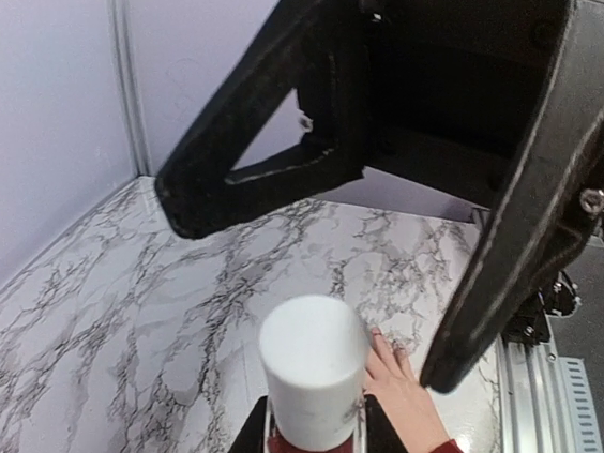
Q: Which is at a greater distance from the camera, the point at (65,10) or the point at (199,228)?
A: The point at (65,10), I'd say.
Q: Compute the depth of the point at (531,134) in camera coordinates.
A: Estimated at 43mm.
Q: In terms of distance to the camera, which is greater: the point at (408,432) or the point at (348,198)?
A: The point at (348,198) is further away.
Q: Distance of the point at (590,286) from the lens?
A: Estimated at 445mm.
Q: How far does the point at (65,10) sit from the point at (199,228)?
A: Around 702mm.
